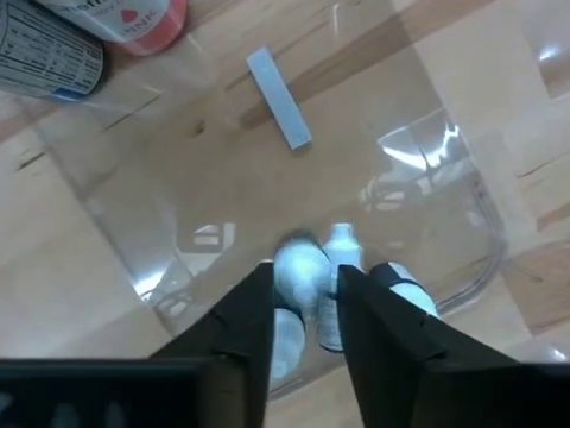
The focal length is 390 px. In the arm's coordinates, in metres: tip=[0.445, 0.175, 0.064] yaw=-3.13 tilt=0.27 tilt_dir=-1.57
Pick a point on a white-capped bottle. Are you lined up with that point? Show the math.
White-capped bottle: pixel (343, 250)
Where the gripper would land: (310, 276)
Offset right in the image ≈ 0.016 m
Offset up in the image ≈ 0.003 m
Image right, in the arm's axes = (cos(yaw), sin(yaw)) = (cos(-3.13), sin(-3.13)) = (-1.000, -0.012)
Image up, in the arm's axes = (-sin(yaw), cos(yaw)) = (0.012, -1.000)
Move = offset right × image right + offset up × image up = 0.016 × (-1.000, -0.012) + 0.003 × (0.012, -1.000) = (-0.016, -0.003) m
Target = tip + move = (0.445, 0.175) + (-0.016, -0.003) = (0.429, 0.172) m
Length of the move = √((-0.016)² + (-0.003)²) = 0.016 m
Lined up (within 0.02 m)? 0.016 < 0.02, so yes
